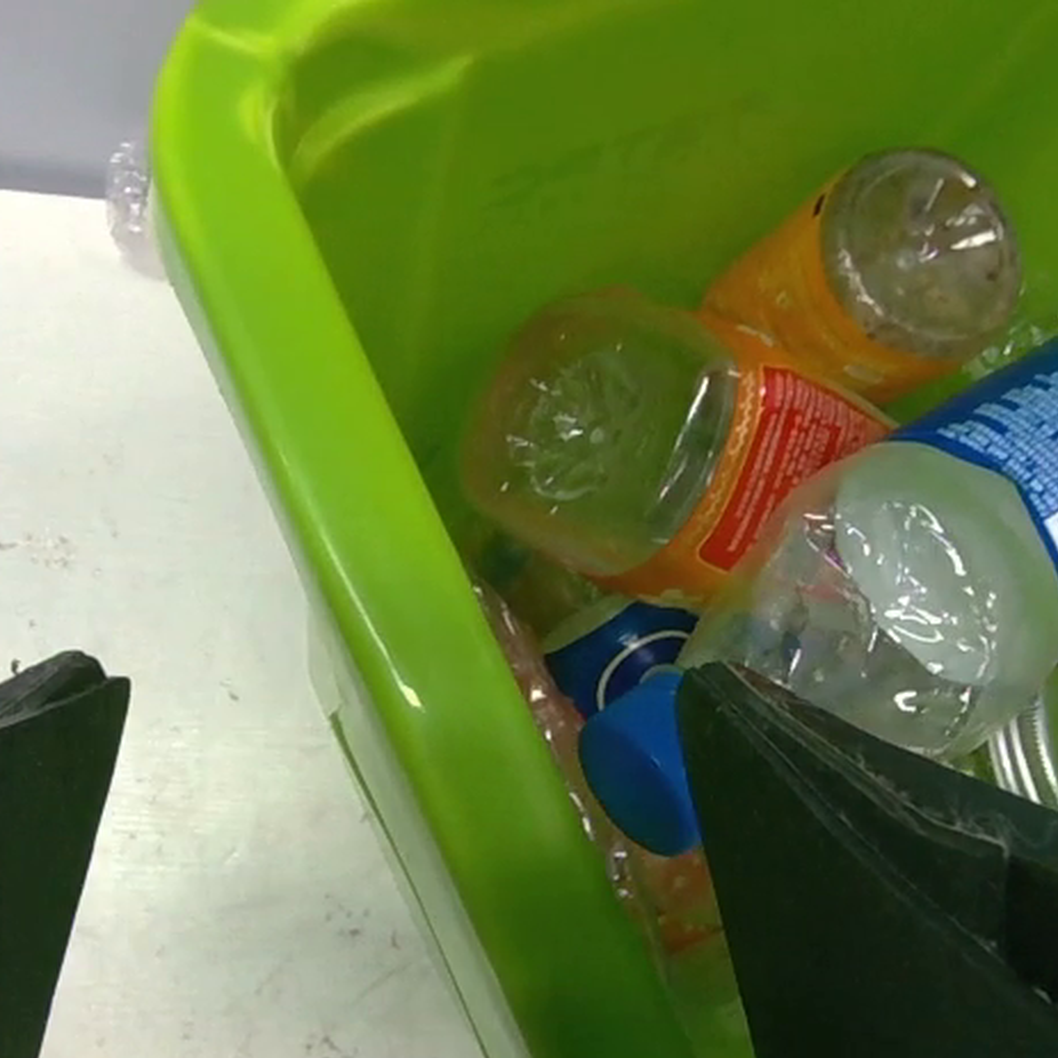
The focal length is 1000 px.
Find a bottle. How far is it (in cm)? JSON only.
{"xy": [876, 284], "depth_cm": 26.8}
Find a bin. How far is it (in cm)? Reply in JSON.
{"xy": [439, 161], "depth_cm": 19.5}
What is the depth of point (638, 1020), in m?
0.11
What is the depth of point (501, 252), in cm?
24.2
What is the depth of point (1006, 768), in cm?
23.3
